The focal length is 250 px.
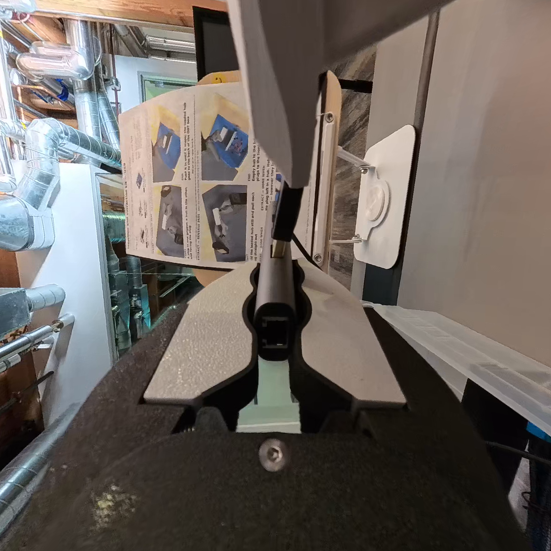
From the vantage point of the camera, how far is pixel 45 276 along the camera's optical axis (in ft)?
8.176

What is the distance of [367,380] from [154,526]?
54 millimetres

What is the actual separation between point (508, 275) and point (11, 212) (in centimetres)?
294.7

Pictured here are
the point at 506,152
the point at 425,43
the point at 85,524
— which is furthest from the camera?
the point at 425,43

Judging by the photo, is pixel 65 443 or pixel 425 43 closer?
pixel 65 443

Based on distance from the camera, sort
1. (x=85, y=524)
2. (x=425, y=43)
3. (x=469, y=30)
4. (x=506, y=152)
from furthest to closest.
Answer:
(x=425, y=43) > (x=469, y=30) > (x=506, y=152) > (x=85, y=524)

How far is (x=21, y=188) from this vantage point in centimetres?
212.0

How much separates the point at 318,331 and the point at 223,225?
367 mm

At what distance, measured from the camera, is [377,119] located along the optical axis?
0.483 metres

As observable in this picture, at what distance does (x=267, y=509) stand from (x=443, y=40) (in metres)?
0.494

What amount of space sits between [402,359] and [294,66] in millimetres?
80

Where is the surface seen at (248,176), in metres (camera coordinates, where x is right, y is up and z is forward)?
(-0.042, 0.155, 0.397)

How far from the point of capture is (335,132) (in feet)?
1.148

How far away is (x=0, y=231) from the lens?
193.8cm

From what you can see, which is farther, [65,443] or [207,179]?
[207,179]

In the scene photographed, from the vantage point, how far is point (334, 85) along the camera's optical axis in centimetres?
34.6

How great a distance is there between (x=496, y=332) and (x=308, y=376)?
0.906 ft

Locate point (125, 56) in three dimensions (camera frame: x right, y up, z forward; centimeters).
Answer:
(-195.0, 285.4, 333.2)

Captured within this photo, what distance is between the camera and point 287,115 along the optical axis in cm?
6.3

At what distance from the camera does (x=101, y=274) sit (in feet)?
8.374

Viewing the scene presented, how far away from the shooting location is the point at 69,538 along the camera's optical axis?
3.9 cm

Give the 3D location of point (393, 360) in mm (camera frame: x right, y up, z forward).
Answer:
(35, -25, 73)

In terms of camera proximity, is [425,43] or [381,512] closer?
[381,512]
